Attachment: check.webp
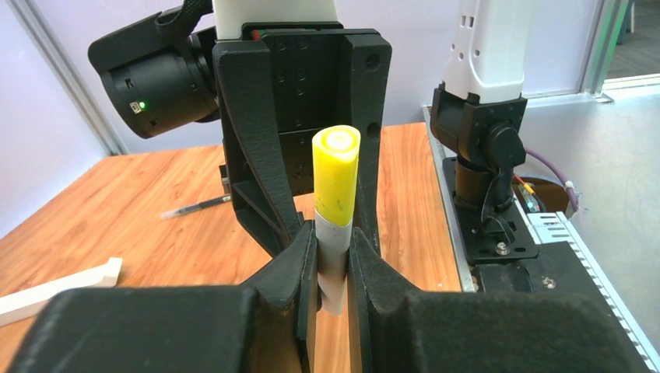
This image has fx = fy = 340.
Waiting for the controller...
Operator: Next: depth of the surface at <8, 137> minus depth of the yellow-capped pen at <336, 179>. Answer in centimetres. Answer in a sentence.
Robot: The depth of the surface at <8, 137> exceeds that of the yellow-capped pen at <336, 179> by 51.1 cm.
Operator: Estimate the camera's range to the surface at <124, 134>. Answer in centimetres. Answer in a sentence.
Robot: The z-distance from the camera to the surface at <124, 134> is 78.8 cm.
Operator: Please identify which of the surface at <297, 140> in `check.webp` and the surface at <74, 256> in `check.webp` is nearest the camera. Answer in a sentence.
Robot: The surface at <297, 140> in `check.webp` and the surface at <74, 256> in `check.webp` differ in depth, and the closer of them is the surface at <297, 140> in `check.webp`.
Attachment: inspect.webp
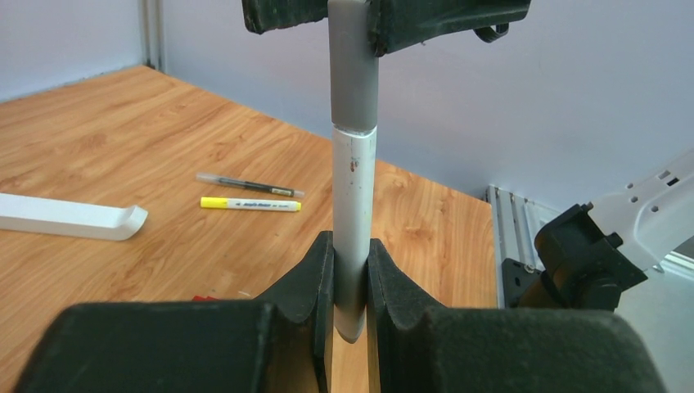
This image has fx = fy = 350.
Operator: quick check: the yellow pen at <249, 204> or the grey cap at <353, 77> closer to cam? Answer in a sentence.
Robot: For the yellow pen at <249, 204> versus the grey cap at <353, 77>, closer to the camera is the grey cap.
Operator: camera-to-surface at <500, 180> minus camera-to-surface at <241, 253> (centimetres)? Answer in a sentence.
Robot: With the surface at <241, 253> set to zero depth, the surface at <500, 180> sits at 28.2 cm.
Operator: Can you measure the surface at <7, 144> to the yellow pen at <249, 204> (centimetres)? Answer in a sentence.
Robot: Going straight from the surface at <7, 144> to the yellow pen at <249, 204> covers 29.2 cm.
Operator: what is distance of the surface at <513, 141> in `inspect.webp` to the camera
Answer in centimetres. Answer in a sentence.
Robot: The depth of the surface at <513, 141> in `inspect.webp` is 62.4 cm.
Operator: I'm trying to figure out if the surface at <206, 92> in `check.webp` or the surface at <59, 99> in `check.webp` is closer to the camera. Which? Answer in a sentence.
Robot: Measured from the camera, the closer of the surface at <206, 92> in `check.webp` and the surface at <59, 99> in `check.webp` is the surface at <206, 92> in `check.webp`.
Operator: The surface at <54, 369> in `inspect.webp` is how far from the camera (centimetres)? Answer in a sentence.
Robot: The surface at <54, 369> in `inspect.webp` is at a depth of 3.1 cm.
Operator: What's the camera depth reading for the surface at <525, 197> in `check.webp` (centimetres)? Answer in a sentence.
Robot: The surface at <525, 197> in `check.webp` has a depth from the camera of 41.6 cm.
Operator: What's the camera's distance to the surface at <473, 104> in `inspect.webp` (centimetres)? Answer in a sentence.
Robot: In camera coordinates, the surface at <473, 104> in `inspect.webp` has a depth of 60.9 cm.
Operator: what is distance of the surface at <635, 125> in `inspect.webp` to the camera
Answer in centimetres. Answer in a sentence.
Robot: The z-distance from the camera to the surface at <635, 125> in `inspect.webp` is 55.5 cm.
